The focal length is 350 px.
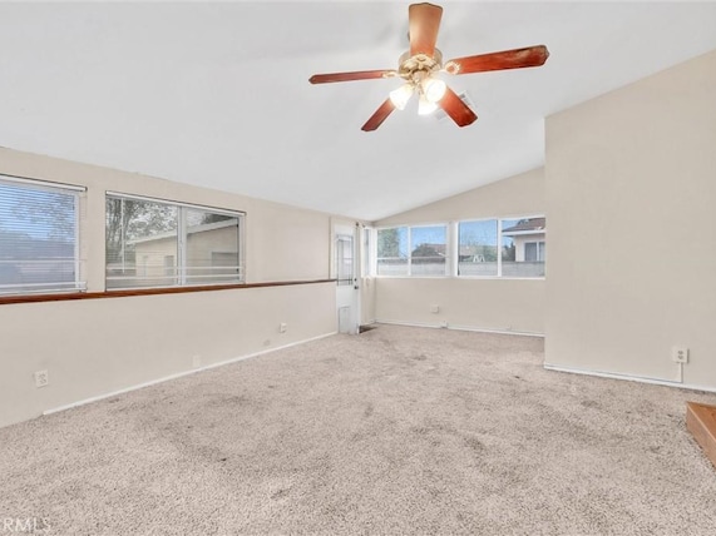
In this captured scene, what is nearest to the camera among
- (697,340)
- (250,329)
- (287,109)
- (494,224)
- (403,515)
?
(403,515)

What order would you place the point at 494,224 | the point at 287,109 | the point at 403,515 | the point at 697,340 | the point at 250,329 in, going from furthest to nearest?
the point at 494,224 > the point at 250,329 > the point at 697,340 > the point at 287,109 > the point at 403,515

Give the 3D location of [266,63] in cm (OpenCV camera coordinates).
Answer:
(-56, -125, 210)

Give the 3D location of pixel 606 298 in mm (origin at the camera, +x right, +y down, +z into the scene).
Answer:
(2434, 302, 3489)

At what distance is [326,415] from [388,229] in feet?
15.7

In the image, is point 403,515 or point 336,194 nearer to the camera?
point 403,515

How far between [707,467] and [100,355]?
162 inches

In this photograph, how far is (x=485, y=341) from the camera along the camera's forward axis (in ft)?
16.8

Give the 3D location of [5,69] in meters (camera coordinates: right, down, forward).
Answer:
(-1.80, -1.01, 1.72)

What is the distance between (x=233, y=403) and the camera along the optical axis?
274cm

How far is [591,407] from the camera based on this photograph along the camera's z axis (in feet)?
8.96

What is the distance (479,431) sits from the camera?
2.31 metres

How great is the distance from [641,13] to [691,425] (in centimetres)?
275

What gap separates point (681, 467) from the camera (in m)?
1.92

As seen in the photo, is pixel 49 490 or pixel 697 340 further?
pixel 697 340

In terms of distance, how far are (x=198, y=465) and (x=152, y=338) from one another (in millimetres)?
1711

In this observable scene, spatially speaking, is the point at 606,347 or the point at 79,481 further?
the point at 606,347

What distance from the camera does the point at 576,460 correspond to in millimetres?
1991

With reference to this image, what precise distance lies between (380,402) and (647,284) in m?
2.75

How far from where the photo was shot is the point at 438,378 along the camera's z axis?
338 centimetres

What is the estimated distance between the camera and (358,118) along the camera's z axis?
2962 mm

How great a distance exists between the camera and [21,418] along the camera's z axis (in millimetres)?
2369

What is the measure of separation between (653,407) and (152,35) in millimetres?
4129
